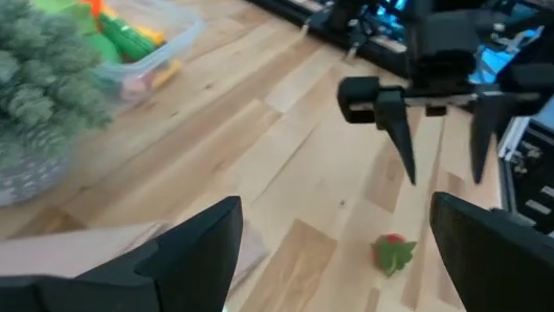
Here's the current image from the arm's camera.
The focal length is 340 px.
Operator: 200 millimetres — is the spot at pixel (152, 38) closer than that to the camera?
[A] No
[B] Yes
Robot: A
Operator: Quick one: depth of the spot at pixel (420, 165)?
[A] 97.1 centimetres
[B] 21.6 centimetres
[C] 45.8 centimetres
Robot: C
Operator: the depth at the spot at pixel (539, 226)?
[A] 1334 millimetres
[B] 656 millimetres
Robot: B
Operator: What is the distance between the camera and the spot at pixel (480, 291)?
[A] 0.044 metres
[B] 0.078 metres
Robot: B
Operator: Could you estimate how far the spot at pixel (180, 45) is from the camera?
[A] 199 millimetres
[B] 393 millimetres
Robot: B
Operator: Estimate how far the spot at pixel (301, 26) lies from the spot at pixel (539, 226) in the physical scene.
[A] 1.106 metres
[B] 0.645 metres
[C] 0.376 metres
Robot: B
